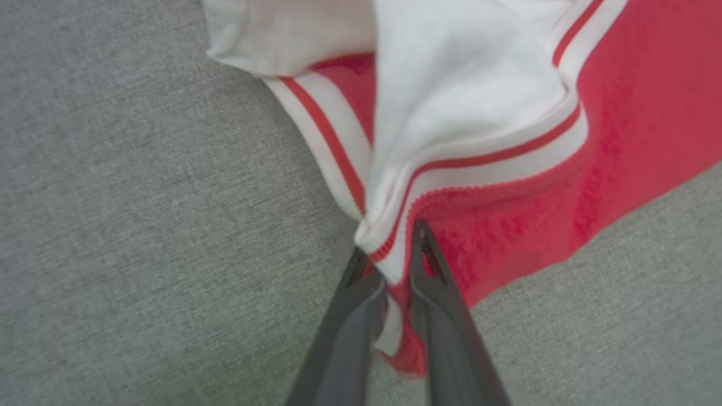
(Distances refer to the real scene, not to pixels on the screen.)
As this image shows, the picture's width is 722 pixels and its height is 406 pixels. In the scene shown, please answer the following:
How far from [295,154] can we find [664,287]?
0.494 feet

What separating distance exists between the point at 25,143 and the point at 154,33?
2.10 inches

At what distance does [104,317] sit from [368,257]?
3.46 inches

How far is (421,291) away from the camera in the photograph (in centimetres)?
7.8

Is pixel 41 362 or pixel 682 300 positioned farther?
pixel 682 300

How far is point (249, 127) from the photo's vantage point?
0.120 metres

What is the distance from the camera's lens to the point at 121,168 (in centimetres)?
11.6

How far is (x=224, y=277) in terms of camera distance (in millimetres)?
116

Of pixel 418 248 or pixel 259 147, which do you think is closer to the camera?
pixel 418 248

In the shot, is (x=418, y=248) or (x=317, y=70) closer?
(x=418, y=248)

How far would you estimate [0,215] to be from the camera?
0.112 metres

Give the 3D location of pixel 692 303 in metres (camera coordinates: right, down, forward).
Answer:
(0.135, 0.041, 0.133)

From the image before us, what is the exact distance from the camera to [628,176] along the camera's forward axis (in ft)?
0.419

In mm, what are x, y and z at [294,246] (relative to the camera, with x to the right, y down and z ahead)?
(-22, 14, 118)

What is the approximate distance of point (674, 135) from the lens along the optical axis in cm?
13.0

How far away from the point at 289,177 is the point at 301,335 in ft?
0.170

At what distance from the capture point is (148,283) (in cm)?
11.4

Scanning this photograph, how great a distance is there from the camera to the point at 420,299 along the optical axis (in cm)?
7.7

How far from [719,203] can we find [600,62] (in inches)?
3.18

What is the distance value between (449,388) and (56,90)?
143 mm

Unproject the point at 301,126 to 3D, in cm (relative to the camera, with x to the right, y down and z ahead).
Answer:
(-1.9, -2.4, 11.6)
